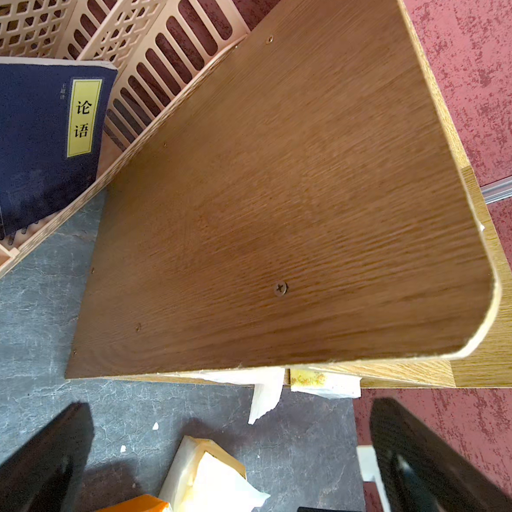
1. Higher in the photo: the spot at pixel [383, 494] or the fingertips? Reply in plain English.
In the photo, the fingertips appear higher than the spot at pixel [383, 494].
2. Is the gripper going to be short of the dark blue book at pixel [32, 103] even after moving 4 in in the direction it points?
yes
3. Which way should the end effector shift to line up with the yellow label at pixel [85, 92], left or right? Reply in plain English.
Relative to my fingers, the yellow label at pixel [85, 92] is on my left.
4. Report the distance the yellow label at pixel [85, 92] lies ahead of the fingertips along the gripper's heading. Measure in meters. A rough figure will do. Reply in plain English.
Looking down the gripper's axis, the fingertips are behind the yellow label at pixel [85, 92] by 0.27 m.
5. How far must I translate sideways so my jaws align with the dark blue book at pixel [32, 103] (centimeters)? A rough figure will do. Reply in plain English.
Taken left-right from the claw, the dark blue book at pixel [32, 103] is located 18 cm to the left.
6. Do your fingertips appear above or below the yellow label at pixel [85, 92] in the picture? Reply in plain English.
In the picture, the fingertips are below the yellow label at pixel [85, 92].
